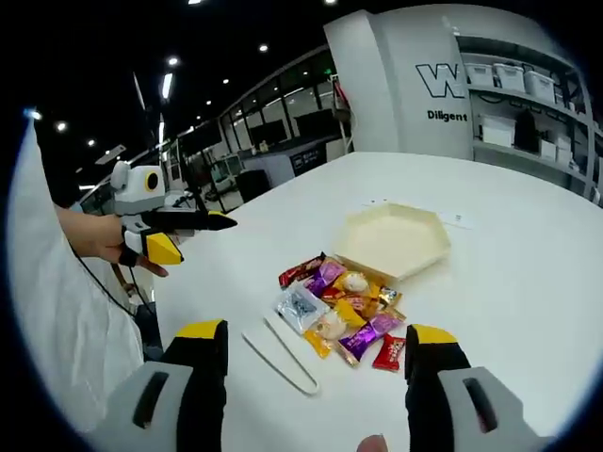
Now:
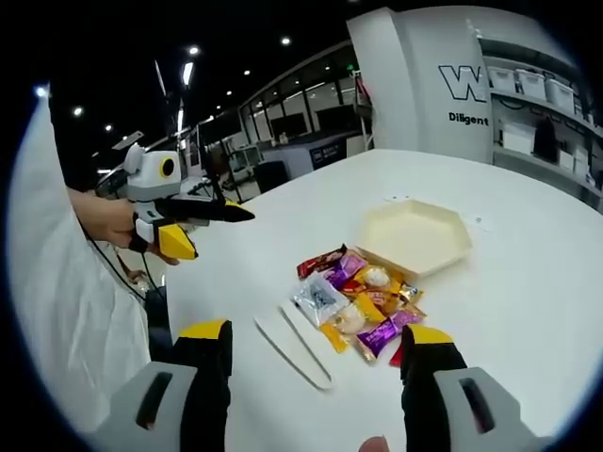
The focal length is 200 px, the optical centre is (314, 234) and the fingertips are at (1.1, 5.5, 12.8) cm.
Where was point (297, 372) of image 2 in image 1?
[283, 379]
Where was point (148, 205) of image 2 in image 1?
[135, 218]
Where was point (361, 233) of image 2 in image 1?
[340, 239]
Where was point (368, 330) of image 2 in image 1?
[349, 335]
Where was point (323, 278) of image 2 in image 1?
[303, 286]
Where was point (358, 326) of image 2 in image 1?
[339, 331]
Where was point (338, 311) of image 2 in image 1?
[319, 318]
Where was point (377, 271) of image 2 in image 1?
[355, 277]
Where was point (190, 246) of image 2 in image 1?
[176, 251]
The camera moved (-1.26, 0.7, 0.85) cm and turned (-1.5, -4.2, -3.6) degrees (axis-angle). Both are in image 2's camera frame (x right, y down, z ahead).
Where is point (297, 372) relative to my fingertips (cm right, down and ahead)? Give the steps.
Same point in image 1: (283, 379)
Lens distortion: too large to triangulate
Depth ~ 18.9 cm
Right of the camera ~ -2.0 cm
Down from the camera ~ 15.9 cm
Offset = (right, down, depth) - fingertips = (-2.0, 15.9, 18.9) - (1.1, 5.5, 12.8) = (-3.1, 10.4, 6.1) cm
Would closing now pinch that exact spot? no
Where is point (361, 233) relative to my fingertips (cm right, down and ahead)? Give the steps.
Same point in image 1: (340, 239)
Lens distortion: small
Corrected for the turn = (340, 239) rotated by (1.5, 4.2, 3.6) degrees = (355, 236)
Disparity in x = 355 - 361 = -6 px, too small to triangulate
Depth ~ 35.7 cm
Right of the camera ~ 8.6 cm
Down from the camera ~ -0.3 cm
Offset = (right, down, depth) - fingertips = (8.6, -0.3, 35.7) - (1.1, 5.5, 12.8) = (7.5, -5.8, 22.9) cm
Would closing now pinch that exact spot? no
